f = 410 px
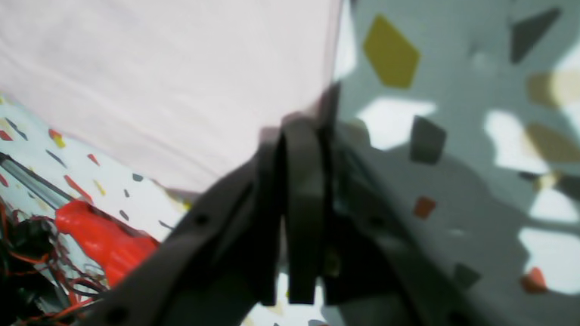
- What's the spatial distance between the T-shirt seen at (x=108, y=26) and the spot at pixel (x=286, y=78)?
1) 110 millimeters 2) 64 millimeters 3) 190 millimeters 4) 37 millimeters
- 2)
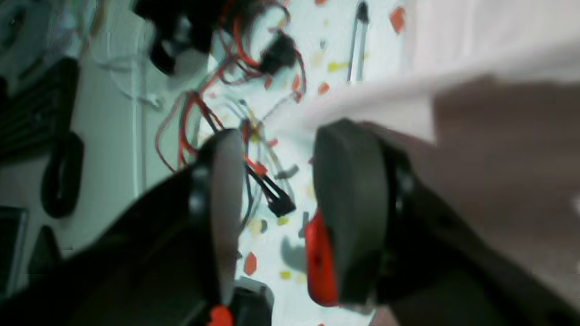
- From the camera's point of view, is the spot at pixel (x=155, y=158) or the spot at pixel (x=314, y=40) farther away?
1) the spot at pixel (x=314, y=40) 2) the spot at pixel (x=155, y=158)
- 2)
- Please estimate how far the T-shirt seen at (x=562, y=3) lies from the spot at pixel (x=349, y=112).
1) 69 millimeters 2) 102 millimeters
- 2)
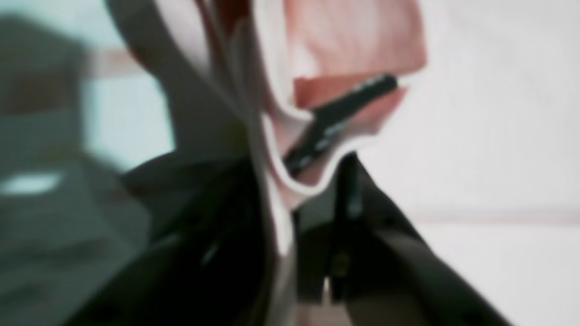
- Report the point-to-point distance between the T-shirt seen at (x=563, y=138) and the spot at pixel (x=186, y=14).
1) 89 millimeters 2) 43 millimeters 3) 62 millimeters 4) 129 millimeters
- 4)
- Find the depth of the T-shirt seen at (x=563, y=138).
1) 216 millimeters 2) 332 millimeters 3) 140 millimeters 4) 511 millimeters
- 3)
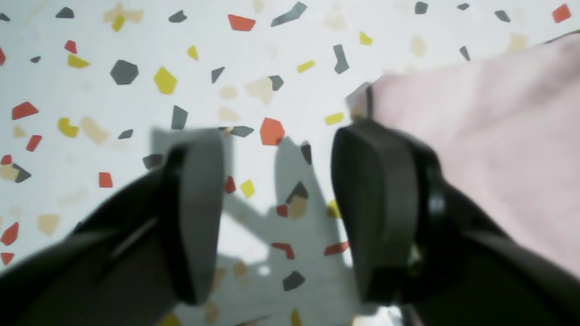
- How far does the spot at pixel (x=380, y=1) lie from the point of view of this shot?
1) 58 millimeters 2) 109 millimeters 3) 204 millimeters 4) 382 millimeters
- 3)
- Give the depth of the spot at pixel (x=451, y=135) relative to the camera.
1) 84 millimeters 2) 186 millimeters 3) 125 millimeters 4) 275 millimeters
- 2)
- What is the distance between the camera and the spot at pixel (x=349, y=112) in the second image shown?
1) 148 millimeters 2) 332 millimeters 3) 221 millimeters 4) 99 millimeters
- 3)
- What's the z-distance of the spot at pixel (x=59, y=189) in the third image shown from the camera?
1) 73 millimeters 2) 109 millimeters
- 2)
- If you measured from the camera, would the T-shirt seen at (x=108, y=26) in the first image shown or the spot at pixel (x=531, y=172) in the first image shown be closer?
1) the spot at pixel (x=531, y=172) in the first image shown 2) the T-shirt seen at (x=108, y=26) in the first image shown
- 1)
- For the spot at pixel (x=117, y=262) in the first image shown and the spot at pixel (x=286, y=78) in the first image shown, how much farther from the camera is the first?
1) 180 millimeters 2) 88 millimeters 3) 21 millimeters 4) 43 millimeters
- 2)
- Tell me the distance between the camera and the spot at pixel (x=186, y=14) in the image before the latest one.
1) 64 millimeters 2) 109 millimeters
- 2)
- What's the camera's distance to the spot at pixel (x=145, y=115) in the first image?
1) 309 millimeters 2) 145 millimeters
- 2)
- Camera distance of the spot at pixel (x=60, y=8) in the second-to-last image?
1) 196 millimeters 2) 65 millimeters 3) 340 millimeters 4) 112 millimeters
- 4)
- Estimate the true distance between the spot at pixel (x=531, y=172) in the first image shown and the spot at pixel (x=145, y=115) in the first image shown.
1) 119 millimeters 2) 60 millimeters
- 1)
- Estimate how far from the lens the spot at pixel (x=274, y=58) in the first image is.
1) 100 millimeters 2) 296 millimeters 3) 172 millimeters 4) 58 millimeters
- 1)
